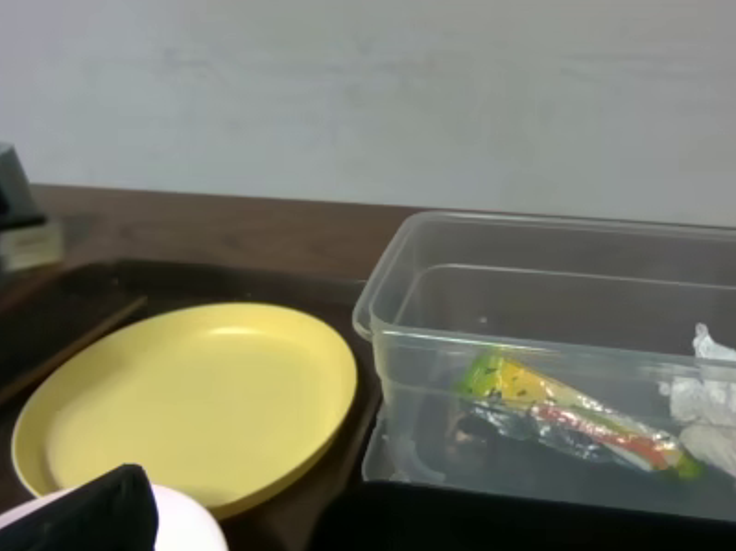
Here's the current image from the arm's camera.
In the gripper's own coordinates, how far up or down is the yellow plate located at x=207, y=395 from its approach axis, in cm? down 13.5 cm
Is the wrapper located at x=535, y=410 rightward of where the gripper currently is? yes
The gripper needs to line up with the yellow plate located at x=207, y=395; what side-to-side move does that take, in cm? left 14.2 cm
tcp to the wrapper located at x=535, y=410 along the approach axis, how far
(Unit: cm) 16.3 cm
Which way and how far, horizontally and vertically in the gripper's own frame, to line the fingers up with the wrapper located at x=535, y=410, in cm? right 4.5 cm, then down 9.4 cm
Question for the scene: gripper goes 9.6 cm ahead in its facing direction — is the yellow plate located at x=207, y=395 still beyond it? yes
